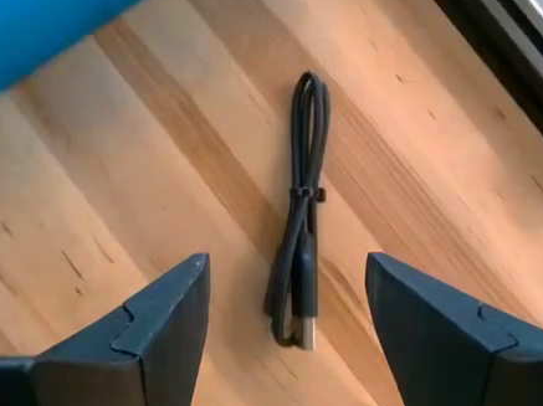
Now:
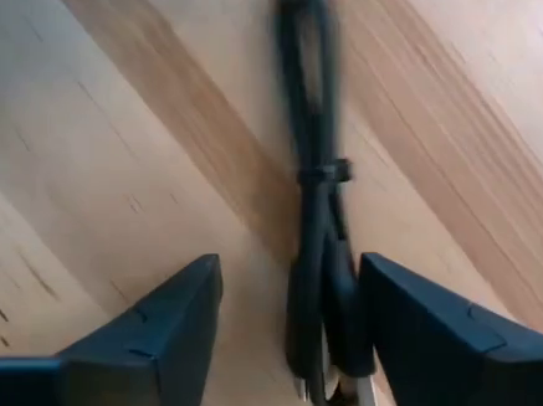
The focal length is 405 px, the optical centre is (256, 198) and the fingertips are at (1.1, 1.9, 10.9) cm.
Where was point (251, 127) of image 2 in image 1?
[244, 165]
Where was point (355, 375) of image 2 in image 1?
[303, 318]
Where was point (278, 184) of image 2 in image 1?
[261, 200]
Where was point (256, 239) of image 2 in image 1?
[245, 233]
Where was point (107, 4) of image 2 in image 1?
[154, 84]
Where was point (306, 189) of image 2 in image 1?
[293, 200]
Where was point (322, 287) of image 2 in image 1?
[293, 262]
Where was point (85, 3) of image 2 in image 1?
[141, 84]
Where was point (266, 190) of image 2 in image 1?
[253, 204]
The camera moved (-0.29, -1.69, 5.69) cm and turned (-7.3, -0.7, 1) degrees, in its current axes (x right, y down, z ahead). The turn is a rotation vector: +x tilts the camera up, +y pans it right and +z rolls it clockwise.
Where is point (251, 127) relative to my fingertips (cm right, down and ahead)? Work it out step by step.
Match in image 1: (244, 165)
Lens distortion: small, but there's too little parallax to triangulate reliably
Depth ≈ 9.9 cm
Right of the camera = (x - centre x) * depth / focal length = (251 - 256) * 9.9 / 405 = -0.1 cm
Down from the camera = (y - centre y) * depth / focal length = (127 - 198) * 9.9 / 405 = -1.7 cm
Offset = (right, down, depth) - fingertips = (-0.1, -1.7, 9.9) - (1.1, 1.9, 10.9) = (-1.2, -3.6, -1.0) cm
Between the fingers? no
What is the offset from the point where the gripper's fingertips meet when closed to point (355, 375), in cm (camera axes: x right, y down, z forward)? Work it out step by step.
Match in image 1: (303, 318)
Lens distortion: small
With the camera's turn undone = (303, 318) rotated by (7.3, 0.7, -1) degrees = (308, 263)
Shift in y = 263 - 375 = -112 px
Pixels from centre = 263 - 198 = 65 px
Depth = (focal length * move down - pixels from centre * move ahead) / shift = (405 * (-1.69) - 65 * 5.69) / (-112) = (-684.45 - 369.85) / (-112) = -1054.3 / (-112) = 9.4 cm
Right of the camera = (x - centre x) * depth / focal length = (355 - 256) * 9.4 / 405 = 2.3 cm
Down from the camera = (y - centre y) * depth / focal length = (375 - 198) * 9.4 / 405 = 4.1 cm
Offset = (right, down, depth) - fingertips = (2.3, 4.1, 9.4) - (1.1, 1.9, 10.9) = (1.2, 2.2, -1.5) cm
Between the fingers? maybe
